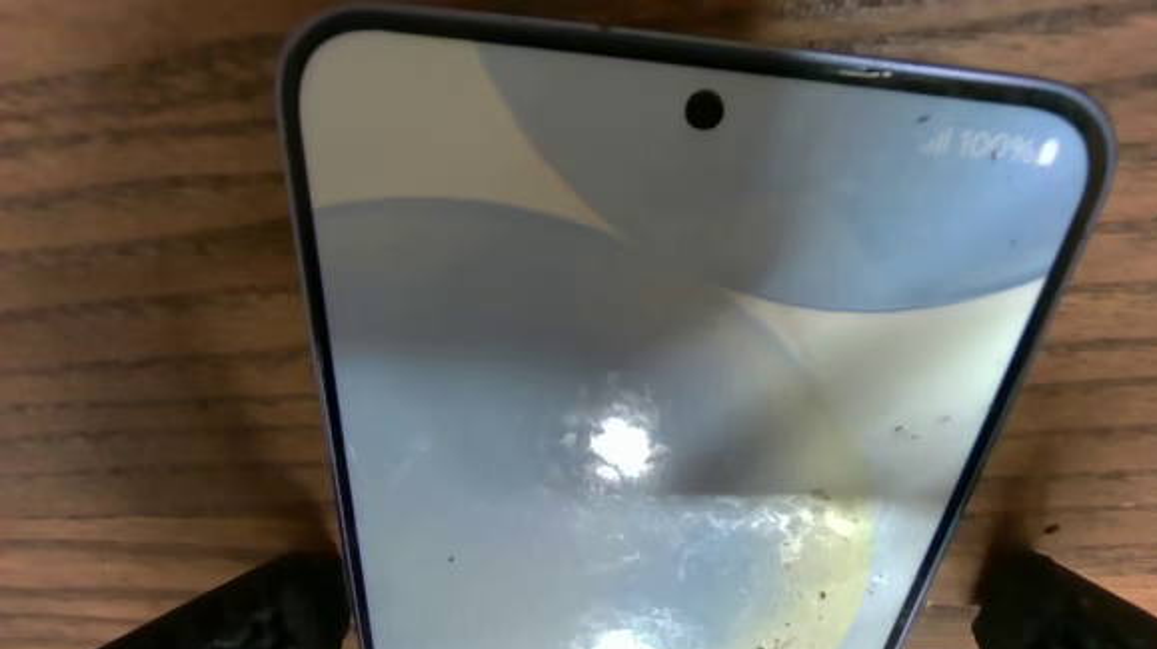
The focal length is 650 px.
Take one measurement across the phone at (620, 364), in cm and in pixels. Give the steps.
Physical size: about 8.2 cm
Opposite edges: (318, 364), (1026, 364)
Size in the image = 1026 - 318 = 708 px
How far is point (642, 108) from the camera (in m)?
0.062
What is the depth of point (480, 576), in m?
0.090
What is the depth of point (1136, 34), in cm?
6.1
